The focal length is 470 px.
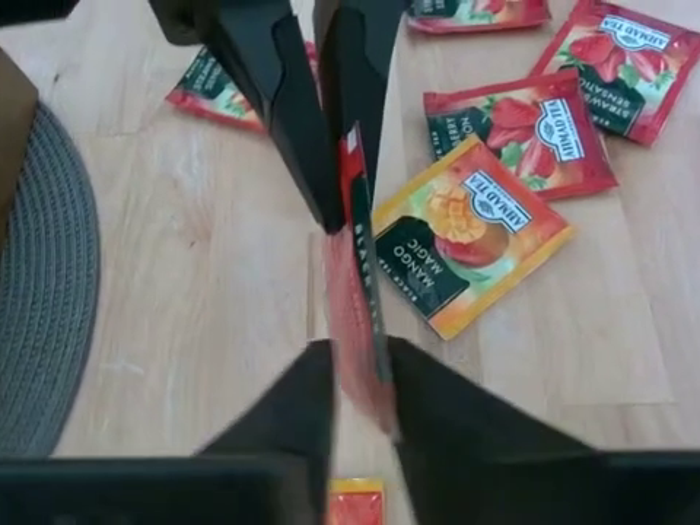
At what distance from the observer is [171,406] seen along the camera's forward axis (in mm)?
190

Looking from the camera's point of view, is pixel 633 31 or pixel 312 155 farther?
pixel 633 31

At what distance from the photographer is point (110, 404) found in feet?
0.63

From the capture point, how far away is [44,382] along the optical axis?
0.638 feet

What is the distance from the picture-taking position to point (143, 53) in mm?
271

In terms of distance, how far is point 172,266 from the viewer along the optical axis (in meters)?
0.22

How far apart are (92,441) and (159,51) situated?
0.22m

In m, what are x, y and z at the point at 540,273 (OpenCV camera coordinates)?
(0.080, 0.005, 0.208)

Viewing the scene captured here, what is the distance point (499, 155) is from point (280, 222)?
10.6 cm

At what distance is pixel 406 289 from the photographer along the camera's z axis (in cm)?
20.4

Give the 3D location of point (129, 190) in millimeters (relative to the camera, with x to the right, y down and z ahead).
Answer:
(-113, -37, 233)

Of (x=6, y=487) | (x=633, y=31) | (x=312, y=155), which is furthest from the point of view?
(x=633, y=31)

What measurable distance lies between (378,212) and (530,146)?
0.08m

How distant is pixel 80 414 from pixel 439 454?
0.18 m

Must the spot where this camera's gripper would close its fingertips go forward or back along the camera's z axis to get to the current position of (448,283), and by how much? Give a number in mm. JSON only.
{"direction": "forward", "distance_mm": 94}

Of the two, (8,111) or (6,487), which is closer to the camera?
(6,487)

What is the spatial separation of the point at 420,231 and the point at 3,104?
0.22 meters

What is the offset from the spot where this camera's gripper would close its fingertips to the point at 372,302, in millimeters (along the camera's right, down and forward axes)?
(4, -12, -8)

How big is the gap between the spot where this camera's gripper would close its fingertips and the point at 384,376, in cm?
1.5

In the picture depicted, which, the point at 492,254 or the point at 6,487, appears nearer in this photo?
the point at 6,487

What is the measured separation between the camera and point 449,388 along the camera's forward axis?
0.258ft

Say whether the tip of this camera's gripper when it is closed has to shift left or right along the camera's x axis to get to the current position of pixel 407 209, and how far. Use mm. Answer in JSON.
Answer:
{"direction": "right", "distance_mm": 25}

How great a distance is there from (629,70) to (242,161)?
196 mm

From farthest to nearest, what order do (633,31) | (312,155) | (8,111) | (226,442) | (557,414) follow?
(633,31)
(8,111)
(557,414)
(312,155)
(226,442)

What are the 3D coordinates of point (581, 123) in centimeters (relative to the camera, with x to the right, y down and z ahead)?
(10.6, -6.4, 22.7)

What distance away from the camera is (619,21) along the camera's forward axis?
254mm

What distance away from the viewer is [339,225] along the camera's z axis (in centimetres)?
11.8
